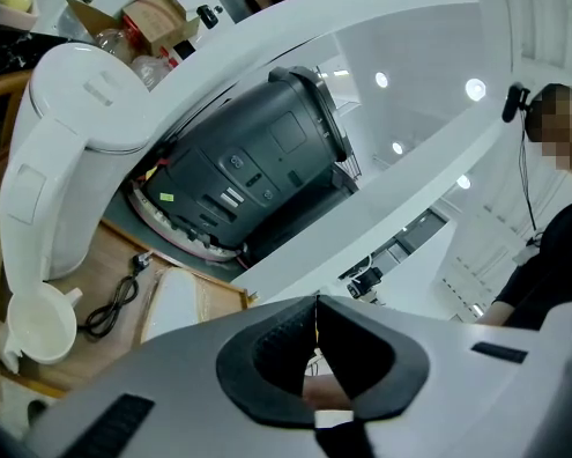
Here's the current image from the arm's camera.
Of the slippers located at (173, 300) and the dark appliance located at (250, 172), which is a longer way from the camera?
a) the slippers
b) the dark appliance
b
Which of the two, pixel (296, 308) or pixel (410, 216), is further from the camera?
a) pixel (296, 308)
b) pixel (410, 216)
b
Can you tell how far pixel (413, 288) is from the camera?
a) 561 cm
b) 284 cm
c) 789 cm
d) 399 cm
d
Please identify which of pixel (426, 171) and pixel (422, 266) is nearest the camera.
a) pixel (426, 171)
b) pixel (422, 266)
a
is pixel (446, 308) further away than 100 cm from cam
a) No
b) Yes
b
Could you estimate how far pixel (444, 307) is from the camera?
a) 1164 cm
b) 760 cm
c) 324 cm
d) 496 cm
c
what's the real distance the dark appliance located at (250, 172) to the slippers located at (173, 300)
a) 59 cm
b) 98 cm
a
